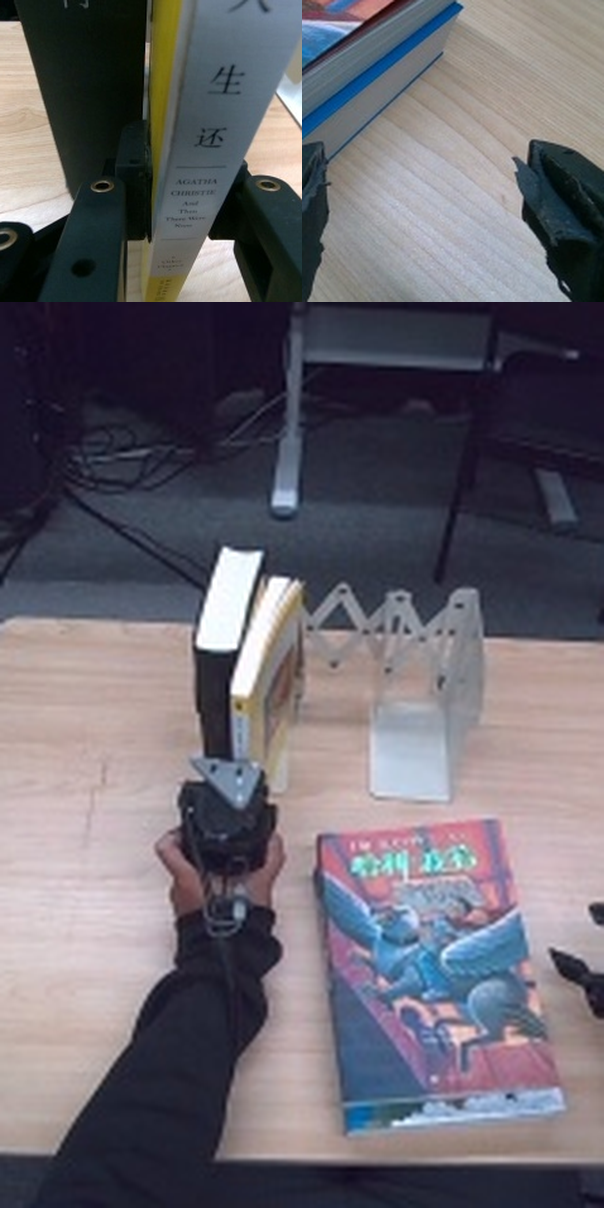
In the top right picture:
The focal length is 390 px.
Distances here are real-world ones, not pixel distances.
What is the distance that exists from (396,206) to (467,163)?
1.55 inches

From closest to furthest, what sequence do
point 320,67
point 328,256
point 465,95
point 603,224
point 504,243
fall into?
point 603,224 < point 320,67 < point 328,256 < point 504,243 < point 465,95

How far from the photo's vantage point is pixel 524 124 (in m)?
0.198

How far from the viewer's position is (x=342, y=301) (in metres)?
0.129

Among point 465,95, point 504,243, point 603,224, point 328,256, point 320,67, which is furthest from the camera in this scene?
point 465,95

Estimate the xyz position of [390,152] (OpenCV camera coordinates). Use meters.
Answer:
(-0.027, 0.001, 0.167)

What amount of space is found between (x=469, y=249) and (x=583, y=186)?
80 millimetres

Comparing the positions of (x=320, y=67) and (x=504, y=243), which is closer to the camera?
(x=320, y=67)

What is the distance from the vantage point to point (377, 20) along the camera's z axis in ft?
0.422

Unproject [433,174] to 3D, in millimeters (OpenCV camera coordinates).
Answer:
(-9, 10, 167)

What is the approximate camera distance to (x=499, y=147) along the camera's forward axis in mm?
186

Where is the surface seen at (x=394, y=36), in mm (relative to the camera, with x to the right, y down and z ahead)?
(-22, -43, 145)

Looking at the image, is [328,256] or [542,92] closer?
[328,256]

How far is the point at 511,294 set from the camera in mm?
148

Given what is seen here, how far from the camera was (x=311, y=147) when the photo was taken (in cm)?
10.0

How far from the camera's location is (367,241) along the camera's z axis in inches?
5.61

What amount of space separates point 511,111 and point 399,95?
0.187 feet

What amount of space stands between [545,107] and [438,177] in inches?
2.97

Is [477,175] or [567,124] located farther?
[567,124]

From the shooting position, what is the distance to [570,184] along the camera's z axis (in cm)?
8.6

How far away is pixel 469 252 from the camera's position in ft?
0.499

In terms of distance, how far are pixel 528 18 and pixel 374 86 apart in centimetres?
13.8
